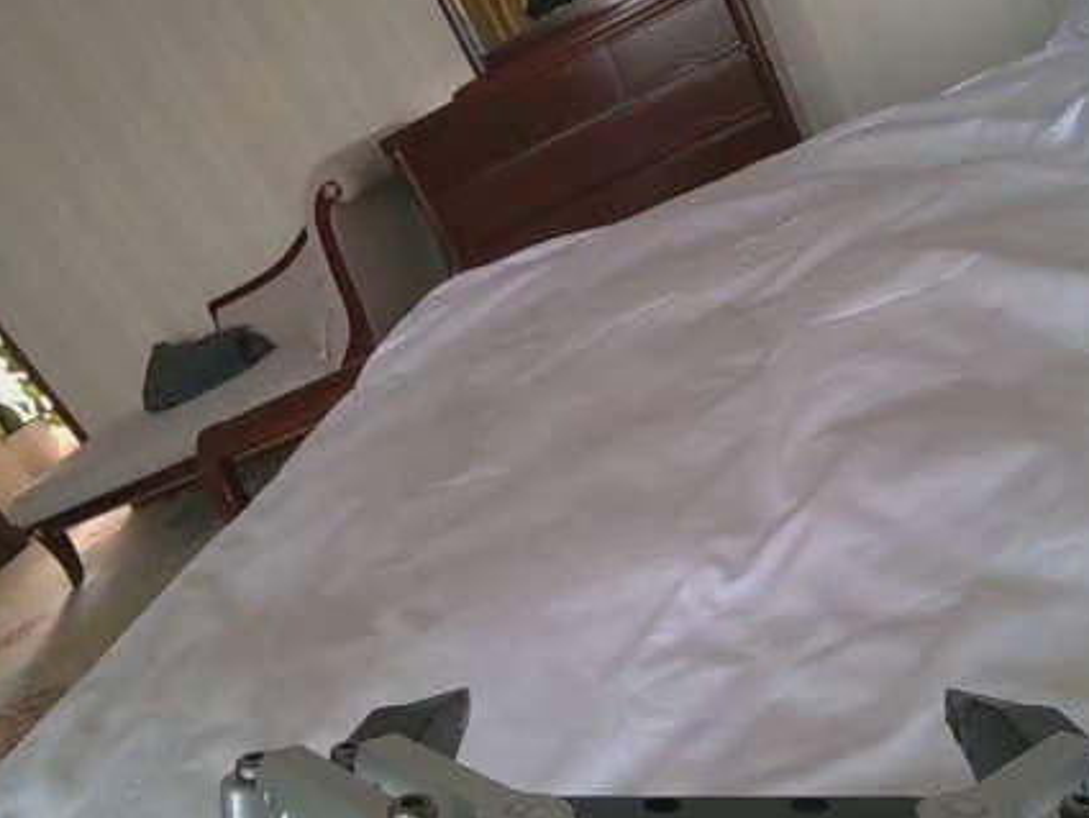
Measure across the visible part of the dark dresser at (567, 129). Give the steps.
Real size ≈ 113.9 cm
Edges: (416, 193), (765, 46)
Size in pixels = √((765 - 416)² + (193 - 46)²) = 379 px
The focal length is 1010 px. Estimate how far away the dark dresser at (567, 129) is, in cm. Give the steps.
Distance from the camera = focal length × real size / size in pixels = 1010 × 113.9 / 379 = 303.5 cm
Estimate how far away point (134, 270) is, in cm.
388.8
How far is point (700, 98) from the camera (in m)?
2.849
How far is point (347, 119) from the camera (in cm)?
348.4
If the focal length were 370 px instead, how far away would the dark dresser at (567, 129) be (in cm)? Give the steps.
Distance from the camera = focal length × real size / size in pixels = 370 × 113.9 / 379 = 111.2 cm
